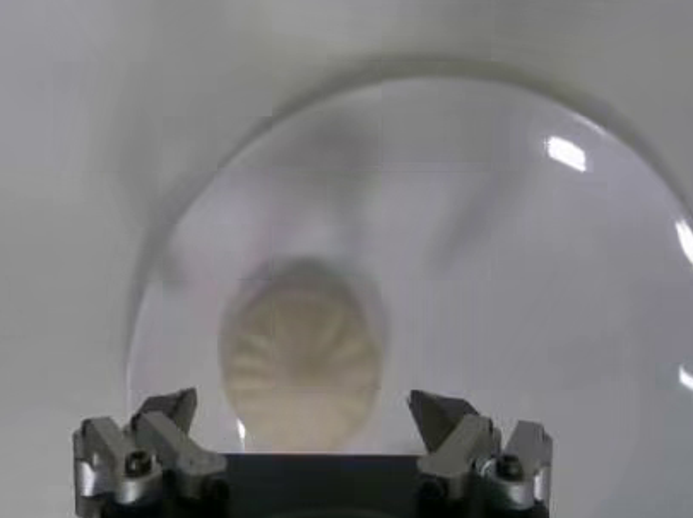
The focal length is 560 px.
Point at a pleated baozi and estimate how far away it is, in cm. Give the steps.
Pixel: (302, 353)
Edge pixels: (219, 356), (382, 356)
Span in the image = 382 - 219 = 163 px
Actual span ~ 8.5 cm
Depth = focal length * actual span / span in the image = 560 * 8.5 / 163 = 29.2 cm
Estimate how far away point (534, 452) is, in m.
0.158
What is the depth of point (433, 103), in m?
0.283
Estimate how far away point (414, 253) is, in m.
0.294
